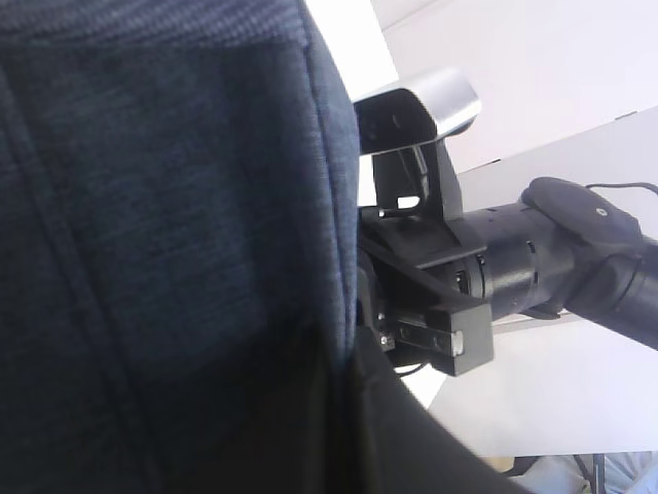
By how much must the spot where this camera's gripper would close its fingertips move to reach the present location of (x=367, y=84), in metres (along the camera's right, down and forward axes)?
(0.049, -0.230, 0.558)

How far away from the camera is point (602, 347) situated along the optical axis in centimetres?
106.2

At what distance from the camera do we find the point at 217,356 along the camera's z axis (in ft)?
0.309

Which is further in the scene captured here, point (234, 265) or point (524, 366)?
point (524, 366)

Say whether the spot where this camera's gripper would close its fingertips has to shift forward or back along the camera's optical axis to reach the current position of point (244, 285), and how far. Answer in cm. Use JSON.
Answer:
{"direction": "back", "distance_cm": 2.7}

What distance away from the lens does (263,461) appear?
0.067m

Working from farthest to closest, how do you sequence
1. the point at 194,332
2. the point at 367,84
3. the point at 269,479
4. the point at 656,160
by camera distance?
the point at 656,160
the point at 367,84
the point at 194,332
the point at 269,479

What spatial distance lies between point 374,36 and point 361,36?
53 millimetres

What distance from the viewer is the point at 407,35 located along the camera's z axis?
1.233 m

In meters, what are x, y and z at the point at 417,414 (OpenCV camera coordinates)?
(0.014, 0.029, 0.080)

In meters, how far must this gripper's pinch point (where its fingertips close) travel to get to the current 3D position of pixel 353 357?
0.023

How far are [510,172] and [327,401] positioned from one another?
3.562 ft

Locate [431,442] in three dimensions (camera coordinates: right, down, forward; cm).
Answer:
(1.5, 3.0, 7.3)

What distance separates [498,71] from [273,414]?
1.226 metres

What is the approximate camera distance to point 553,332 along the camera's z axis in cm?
109.9

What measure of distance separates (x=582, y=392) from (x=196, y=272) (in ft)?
4.040

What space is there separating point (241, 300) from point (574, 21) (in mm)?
1193

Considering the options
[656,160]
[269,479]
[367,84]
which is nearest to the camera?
[269,479]

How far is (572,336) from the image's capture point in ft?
3.555

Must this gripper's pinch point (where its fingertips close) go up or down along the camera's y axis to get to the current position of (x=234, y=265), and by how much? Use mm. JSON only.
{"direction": "up", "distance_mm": 29}

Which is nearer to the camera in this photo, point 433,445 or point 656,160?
point 433,445

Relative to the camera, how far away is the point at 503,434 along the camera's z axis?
4.096 feet

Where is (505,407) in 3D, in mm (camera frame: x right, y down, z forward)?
(420, 422, 1216)

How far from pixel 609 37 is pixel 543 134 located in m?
0.230

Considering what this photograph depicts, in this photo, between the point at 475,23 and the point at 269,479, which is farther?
the point at 475,23

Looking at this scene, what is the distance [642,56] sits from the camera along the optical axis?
3.396ft

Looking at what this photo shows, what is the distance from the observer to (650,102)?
41.64 inches
